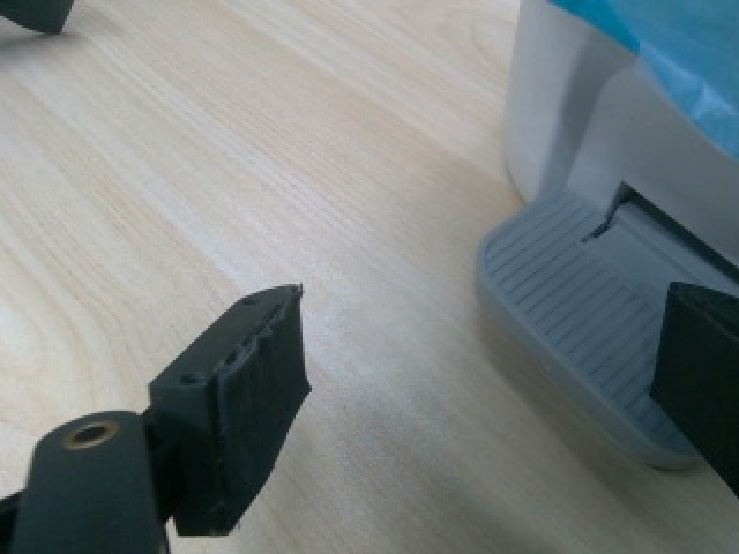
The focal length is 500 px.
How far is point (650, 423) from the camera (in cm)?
9.1
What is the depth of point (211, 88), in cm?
18.1
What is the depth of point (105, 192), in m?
0.152
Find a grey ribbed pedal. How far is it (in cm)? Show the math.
Pixel: (578, 271)
Endpoints: (560, 385), (682, 240)
Apparent span = sqrt((682 - 560)**2 + (385 - 240)**2) = 189 px
Real span ~ 4.0 cm
Depth = focal length * real span / apparent span = 500 * 4.0 / 189 = 10.6 cm
